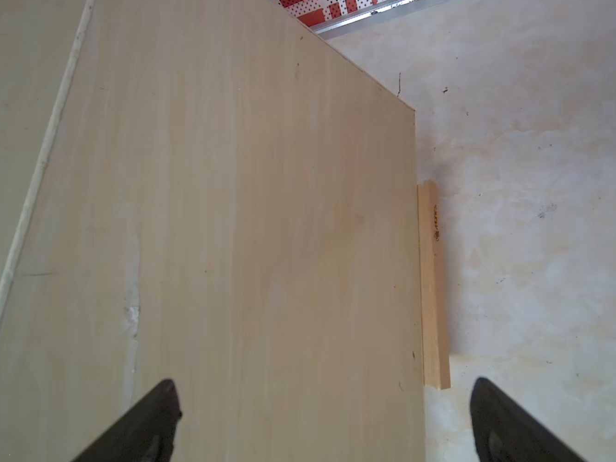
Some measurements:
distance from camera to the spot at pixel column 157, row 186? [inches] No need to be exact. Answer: Roughly 7 in.
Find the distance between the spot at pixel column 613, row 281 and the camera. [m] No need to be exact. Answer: The spot at pixel column 613, row 281 sits about 0.28 m away.
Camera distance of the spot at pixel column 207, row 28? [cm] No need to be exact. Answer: I'd say 21 cm.
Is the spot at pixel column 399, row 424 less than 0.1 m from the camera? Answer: nope
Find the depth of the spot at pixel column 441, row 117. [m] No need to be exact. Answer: It's roughly 0.40 m from the lens.
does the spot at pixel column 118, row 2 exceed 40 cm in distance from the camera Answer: nope
